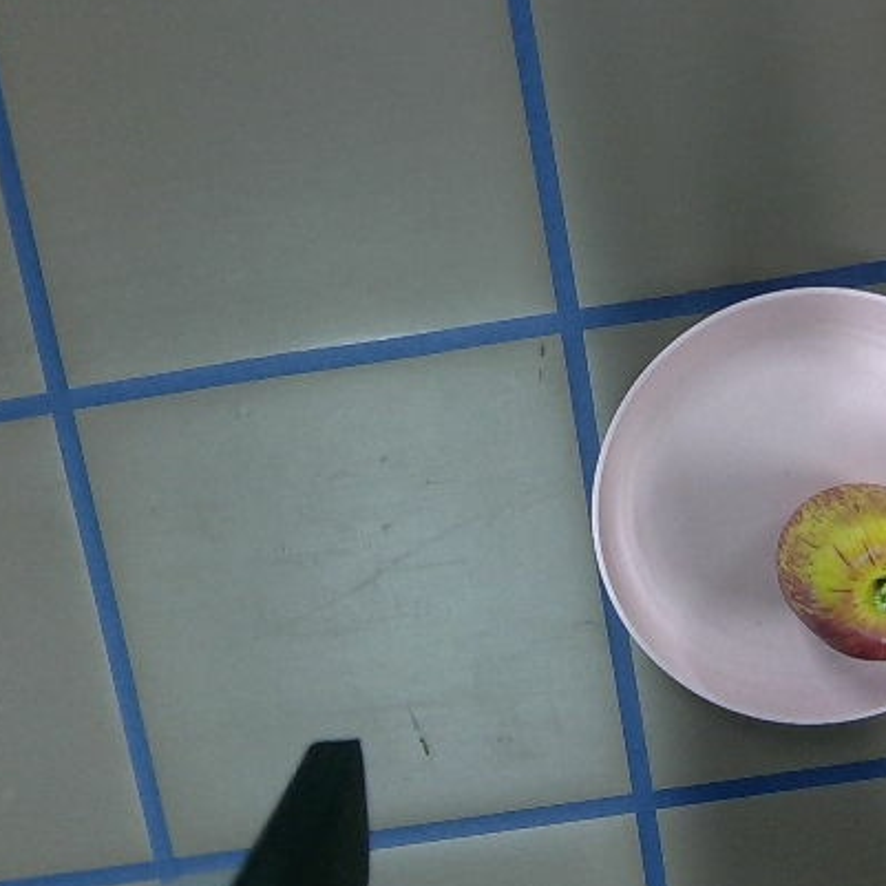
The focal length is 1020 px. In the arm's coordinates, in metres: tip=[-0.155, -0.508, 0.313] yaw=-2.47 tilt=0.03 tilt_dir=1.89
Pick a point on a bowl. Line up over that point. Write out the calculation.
Bowl: at (794, 394)
Going straight down, the gripper lands at: (627, 431)
Gap right in the image ≈ 0.078 m
Gap up in the image ≈ 0.013 m
Image right, in the arm's axes = (cos(yaw), sin(yaw)) = (cos(-2.47), sin(-2.47)) = (-0.783, -0.622)
Image up, in the arm's axes = (-sin(yaw), cos(yaw)) = (0.622, -0.783)
Move = gap right · image right + gap up · image up = 0.078 · (-0.783, -0.622) + 0.013 · (0.622, -0.783) = (-0.053, -0.059) m
New position = tip + move = (-0.155, -0.508) + (-0.053, -0.059) = (-0.208, -0.567) m
Distance to move = √((-0.053)² + (-0.059)²) = 0.079 m
Lined up before the move (within 0.02 m)? 0.079 ≥ 0.02, so no
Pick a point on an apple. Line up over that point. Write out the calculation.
Apple: at (867, 564)
Going straight down, the gripper lands at: (627, 431)
Gap right in the image ≈ 0.096 m
Gap up in the image ≈ -0.047 m
Image right, in the arm's axes = (cos(yaw), sin(yaw)) = (cos(-2.47), sin(-2.47)) = (-0.783, -0.622)
Image up, in the arm's axes = (-sin(yaw), cos(yaw)) = (0.622, -0.783)
Move = gap right · image right + gap up · image up = 0.096 · (-0.783, -0.622) + (-0.047) · (0.622, -0.783) = (-0.104, -0.023) m
New position = tip + move = (-0.155, -0.508) + (-0.104, -0.023) = (-0.259, -0.531) m
Distance to move = √((-0.104)² + (-0.023)²) = 0.107 m
Lined up before the move (within 0.02 m)? 0.107 ≥ 0.02, so no
